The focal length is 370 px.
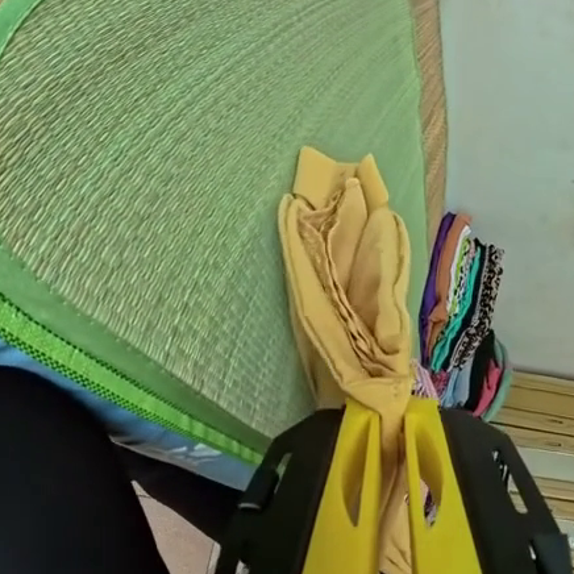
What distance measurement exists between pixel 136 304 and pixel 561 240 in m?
1.638

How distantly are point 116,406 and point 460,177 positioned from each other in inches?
56.58

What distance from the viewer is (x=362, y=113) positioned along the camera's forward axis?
0.562 m

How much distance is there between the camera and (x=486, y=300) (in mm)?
1202

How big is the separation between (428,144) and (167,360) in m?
1.024

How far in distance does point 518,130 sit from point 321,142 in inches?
39.96

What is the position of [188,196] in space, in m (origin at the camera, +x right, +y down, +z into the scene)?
(-0.066, -0.062, 0.254)

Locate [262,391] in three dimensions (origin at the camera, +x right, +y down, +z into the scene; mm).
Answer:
(-25, 97, 348)

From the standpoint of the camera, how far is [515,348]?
2.004 metres

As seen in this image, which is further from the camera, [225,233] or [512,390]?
[512,390]

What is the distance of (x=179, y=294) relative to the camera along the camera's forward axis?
249 mm

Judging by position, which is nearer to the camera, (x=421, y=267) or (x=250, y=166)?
(x=250, y=166)

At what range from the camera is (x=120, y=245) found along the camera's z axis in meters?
0.205

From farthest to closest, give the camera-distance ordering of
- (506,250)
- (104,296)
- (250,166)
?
(506,250)
(250,166)
(104,296)

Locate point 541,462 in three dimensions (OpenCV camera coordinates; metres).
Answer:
(1.542, 1.007, 1.708)

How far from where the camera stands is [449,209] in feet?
4.835

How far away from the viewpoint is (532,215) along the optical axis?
129.4 cm

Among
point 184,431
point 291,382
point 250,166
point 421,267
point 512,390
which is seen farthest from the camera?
point 512,390

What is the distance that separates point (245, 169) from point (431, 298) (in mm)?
1075

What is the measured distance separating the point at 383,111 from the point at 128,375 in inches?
24.52

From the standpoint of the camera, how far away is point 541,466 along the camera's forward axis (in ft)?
5.558

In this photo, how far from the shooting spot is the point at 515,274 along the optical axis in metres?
1.573
